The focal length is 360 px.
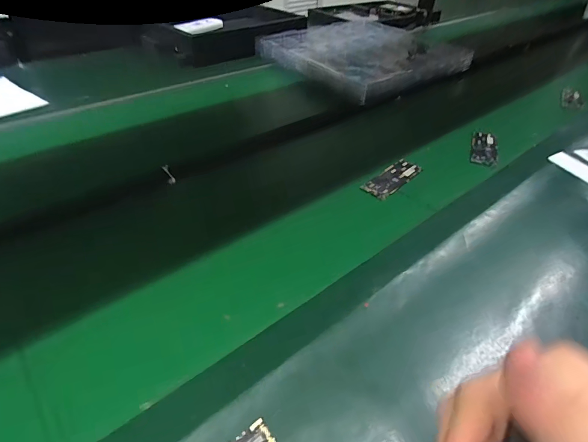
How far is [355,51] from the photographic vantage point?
0.98m

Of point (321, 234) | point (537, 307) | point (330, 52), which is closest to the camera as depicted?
point (537, 307)

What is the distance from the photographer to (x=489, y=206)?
551 millimetres

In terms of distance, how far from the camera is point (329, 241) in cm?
50.1

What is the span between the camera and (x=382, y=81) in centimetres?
79.3

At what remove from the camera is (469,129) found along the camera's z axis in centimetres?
73.3

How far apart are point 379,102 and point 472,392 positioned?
2.444ft

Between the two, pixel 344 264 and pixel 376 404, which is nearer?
pixel 376 404

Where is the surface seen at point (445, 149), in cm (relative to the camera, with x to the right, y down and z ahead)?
(28.6, -13.6, 68.9)

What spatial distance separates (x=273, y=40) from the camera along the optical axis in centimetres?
100.5

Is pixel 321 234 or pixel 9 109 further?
pixel 9 109

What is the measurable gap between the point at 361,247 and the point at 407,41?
907 millimetres

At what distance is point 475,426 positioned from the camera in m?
0.17

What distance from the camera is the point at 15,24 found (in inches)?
37.16

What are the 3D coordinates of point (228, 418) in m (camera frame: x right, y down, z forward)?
(-0.055, 0.164, 0.304)

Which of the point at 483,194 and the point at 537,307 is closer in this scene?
the point at 537,307

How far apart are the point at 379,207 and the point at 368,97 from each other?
372 mm

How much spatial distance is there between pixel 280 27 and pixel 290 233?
0.80 meters

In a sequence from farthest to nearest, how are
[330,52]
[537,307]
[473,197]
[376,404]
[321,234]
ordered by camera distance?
[330,52], [473,197], [321,234], [537,307], [376,404]

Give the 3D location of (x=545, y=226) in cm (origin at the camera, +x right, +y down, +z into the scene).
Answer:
(35.2, 0.8, 51.1)

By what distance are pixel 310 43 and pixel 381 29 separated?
11.50 inches

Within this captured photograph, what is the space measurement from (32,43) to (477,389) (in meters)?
1.25

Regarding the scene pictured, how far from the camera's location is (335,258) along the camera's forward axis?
494mm
